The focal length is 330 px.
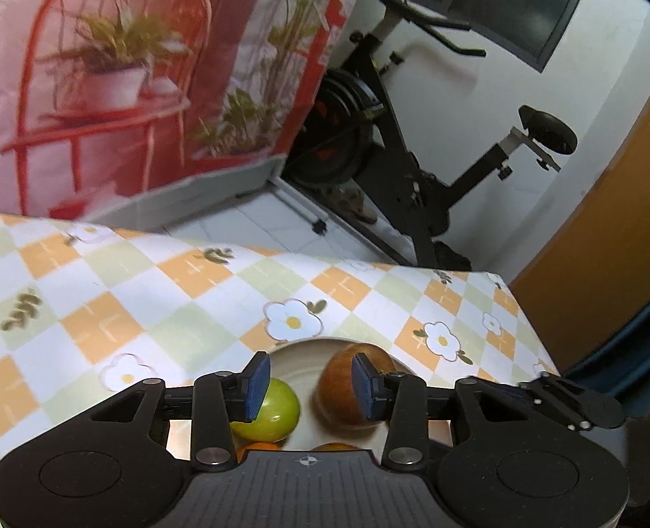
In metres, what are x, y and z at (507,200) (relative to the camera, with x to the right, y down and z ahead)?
(0.745, -0.266, 1.164)

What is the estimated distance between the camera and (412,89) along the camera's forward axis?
1.19 metres

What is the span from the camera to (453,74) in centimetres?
107.3

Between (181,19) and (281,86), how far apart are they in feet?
1.43

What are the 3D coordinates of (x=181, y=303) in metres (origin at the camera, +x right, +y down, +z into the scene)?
(-0.125, 0.034, 0.265)

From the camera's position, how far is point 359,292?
1.196 ft

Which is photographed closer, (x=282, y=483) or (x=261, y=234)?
(x=282, y=483)

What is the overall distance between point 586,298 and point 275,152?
1074mm

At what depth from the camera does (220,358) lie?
0.24m

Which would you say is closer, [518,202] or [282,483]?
[282,483]

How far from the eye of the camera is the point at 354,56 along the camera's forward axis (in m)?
0.99

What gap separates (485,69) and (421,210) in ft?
2.13

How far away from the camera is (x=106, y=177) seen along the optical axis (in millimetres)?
604

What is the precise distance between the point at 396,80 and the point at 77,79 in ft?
3.92

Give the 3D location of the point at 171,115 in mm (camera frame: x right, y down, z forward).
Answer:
(-356, -356, 654)

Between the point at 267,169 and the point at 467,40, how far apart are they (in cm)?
96.7

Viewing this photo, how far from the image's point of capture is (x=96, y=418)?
2.51 inches

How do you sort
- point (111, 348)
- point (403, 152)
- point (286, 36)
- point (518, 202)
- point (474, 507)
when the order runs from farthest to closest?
point (518, 202) → point (403, 152) → point (286, 36) → point (111, 348) → point (474, 507)

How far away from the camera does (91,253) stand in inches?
10.12

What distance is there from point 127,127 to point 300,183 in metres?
0.82

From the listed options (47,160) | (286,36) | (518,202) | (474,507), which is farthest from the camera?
(518,202)

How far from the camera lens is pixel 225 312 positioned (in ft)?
0.91

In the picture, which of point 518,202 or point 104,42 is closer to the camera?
point 104,42
